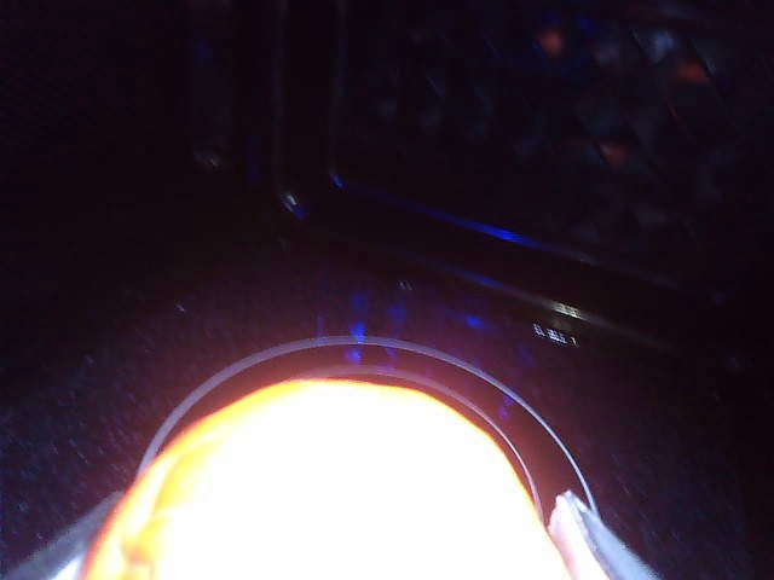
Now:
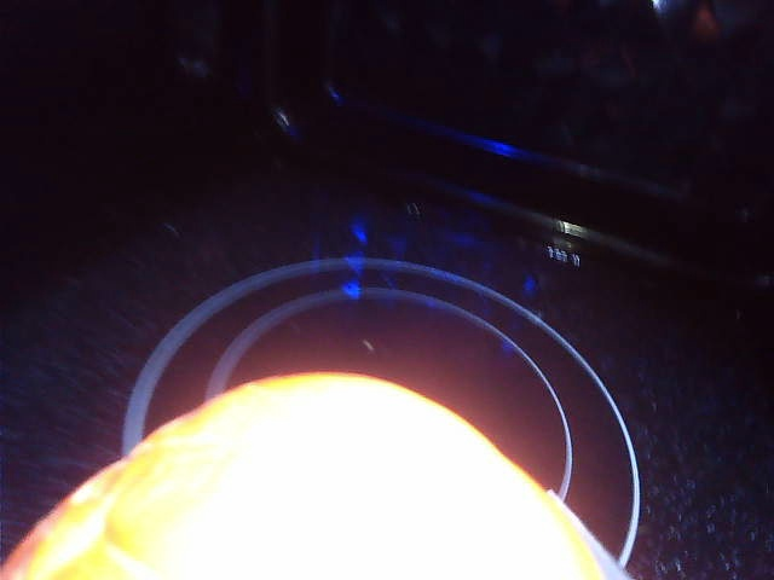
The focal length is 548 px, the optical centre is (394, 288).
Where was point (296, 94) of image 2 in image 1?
[303, 179]
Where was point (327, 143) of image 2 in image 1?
[330, 222]
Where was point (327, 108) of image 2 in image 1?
[331, 190]
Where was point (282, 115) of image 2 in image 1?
[289, 196]
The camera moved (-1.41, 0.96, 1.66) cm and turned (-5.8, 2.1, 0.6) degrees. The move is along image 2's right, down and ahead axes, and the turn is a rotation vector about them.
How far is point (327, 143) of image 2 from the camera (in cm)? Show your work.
Match in image 1: (330, 222)
Lens distortion: small
Without the rotation = (330, 222) rotated by (5.8, -2.1, -0.6) degrees = (307, 165)
Parallax in y = 165 - 143 = 22 px
Pixels from centre = 165 - 288 = -123 px
Depth = (focal length * move down - pixels from centre * move ahead) / parallax = (548 * 0.96 - (-123) * 1.66) / 22 = (526.08 - (-204.18)) / 22 = 730.26 / 22 = 33.2 cm
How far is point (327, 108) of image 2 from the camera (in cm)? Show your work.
Match in image 1: (331, 190)
Lens distortion: small
Without the rotation = (331, 190) rotated by (5.8, -2.1, -0.6) degrees = (307, 132)
Parallax in y = 132 - 108 = 24 px
Pixels from centre = 132 - 288 = -156 px
Depth = (focal length * move down - pixels from centre * move ahead) / parallax = (548 * 0.96 - (-156) * 1.66) / 24 = (526.08 - (-258.96)) / 24 = 785.04 / 24 = 32.7 cm
